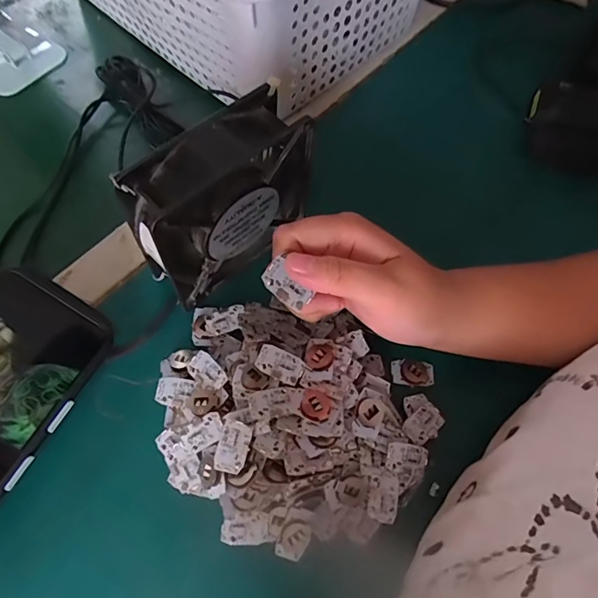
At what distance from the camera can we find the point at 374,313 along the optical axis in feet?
0.82

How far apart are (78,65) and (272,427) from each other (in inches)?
16.47

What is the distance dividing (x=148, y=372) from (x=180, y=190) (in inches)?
5.39

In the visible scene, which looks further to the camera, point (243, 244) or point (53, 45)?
point (53, 45)

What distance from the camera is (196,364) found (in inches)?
12.68

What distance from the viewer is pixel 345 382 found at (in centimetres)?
30.3

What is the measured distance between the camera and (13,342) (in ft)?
0.95

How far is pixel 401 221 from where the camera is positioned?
522 mm

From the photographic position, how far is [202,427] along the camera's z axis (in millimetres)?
300

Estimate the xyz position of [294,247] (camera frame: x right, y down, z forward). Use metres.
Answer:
(-0.002, -0.027, 0.250)

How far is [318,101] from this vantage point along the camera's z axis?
1.474ft

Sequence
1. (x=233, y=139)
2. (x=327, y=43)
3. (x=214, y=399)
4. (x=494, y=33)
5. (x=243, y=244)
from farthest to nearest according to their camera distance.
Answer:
(x=494, y=33)
(x=327, y=43)
(x=243, y=244)
(x=214, y=399)
(x=233, y=139)

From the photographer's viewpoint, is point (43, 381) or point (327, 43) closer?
point (43, 381)

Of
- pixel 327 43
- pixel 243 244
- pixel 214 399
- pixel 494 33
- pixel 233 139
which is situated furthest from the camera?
pixel 494 33

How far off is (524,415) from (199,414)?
0.20 meters

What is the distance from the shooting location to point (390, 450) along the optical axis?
300 millimetres

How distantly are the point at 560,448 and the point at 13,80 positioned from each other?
54.5 centimetres

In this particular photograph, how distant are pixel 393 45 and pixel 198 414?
0.41m

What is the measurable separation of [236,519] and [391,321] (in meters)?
0.16

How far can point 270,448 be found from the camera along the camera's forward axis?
291mm

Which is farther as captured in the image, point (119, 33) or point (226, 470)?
point (119, 33)

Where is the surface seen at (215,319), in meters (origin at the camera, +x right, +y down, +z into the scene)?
(-0.060, 0.015, 0.342)

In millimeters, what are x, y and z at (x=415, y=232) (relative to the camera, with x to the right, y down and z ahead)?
(127, -73, 524)
